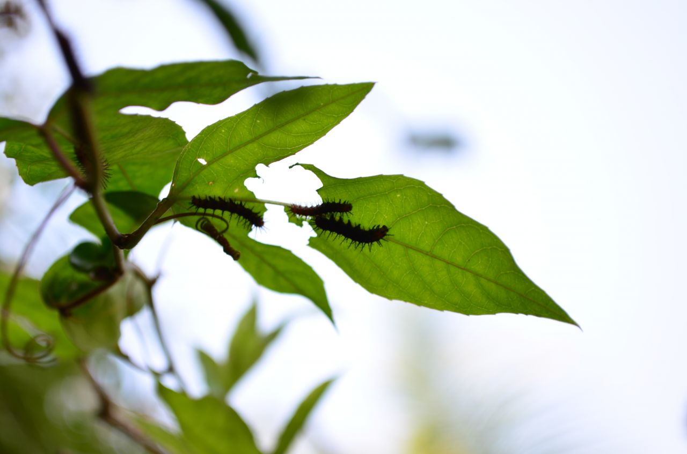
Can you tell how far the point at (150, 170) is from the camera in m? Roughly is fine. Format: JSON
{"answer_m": 0.24}
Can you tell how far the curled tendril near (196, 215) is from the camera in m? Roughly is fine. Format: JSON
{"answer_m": 0.21}
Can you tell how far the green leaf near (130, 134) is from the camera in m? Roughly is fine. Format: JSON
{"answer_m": 0.20}
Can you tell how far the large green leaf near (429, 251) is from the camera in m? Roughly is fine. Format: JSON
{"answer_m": 0.21}
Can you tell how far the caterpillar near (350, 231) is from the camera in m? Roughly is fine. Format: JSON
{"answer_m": 0.21}
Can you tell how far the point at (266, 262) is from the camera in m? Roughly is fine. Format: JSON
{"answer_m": 0.24}
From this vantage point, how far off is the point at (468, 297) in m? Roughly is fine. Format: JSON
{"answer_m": 0.21}
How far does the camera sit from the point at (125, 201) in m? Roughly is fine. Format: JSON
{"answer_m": 0.24}
